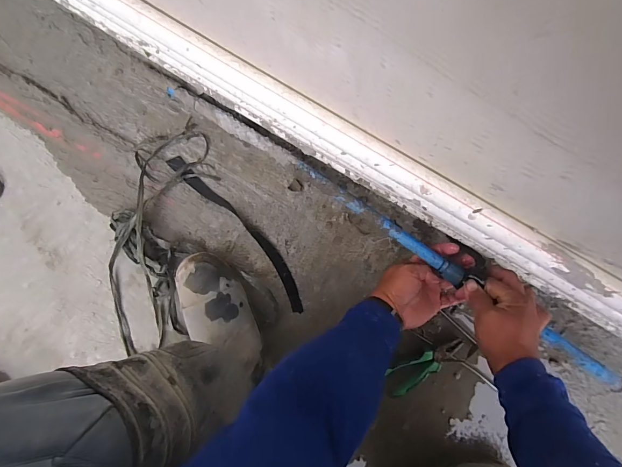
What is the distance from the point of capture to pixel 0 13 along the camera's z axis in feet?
1.951

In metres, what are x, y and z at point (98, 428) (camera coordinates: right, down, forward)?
(-0.180, 0.164, 0.286)

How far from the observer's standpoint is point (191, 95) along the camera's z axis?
0.569 meters

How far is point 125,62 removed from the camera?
0.587m

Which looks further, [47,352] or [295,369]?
[47,352]

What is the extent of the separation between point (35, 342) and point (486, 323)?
80.7 centimetres

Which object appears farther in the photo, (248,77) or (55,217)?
(55,217)

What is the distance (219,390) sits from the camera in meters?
0.488

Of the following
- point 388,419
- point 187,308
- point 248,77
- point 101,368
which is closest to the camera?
point 248,77

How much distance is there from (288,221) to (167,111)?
28.3 cm

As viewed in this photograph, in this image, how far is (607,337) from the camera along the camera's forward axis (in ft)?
2.106

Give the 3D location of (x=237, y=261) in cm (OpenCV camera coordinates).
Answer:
(-13.5, 5.2, 64.3)

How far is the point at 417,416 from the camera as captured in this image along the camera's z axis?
665mm

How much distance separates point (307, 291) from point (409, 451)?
35.1 cm

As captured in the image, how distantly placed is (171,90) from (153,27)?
0.850ft

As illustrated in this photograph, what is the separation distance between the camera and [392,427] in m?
0.667

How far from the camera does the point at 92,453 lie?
27.1 centimetres

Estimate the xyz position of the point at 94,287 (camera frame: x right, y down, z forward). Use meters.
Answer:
(-0.407, 0.100, 0.640)

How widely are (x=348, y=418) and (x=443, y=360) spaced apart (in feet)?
1.170

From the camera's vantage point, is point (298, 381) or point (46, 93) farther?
point (46, 93)

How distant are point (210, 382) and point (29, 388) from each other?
0.229 metres

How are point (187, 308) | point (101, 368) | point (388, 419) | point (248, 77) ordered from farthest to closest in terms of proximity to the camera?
point (388, 419), point (187, 308), point (101, 368), point (248, 77)

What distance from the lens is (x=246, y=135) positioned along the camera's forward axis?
56.2 cm
